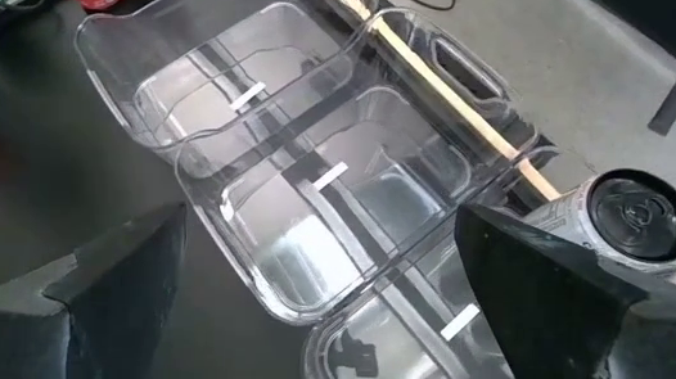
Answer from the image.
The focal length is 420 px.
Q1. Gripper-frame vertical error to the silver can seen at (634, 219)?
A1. Down: 2.5 inches

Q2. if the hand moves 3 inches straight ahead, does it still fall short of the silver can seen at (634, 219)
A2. Yes

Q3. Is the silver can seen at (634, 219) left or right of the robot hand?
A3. right

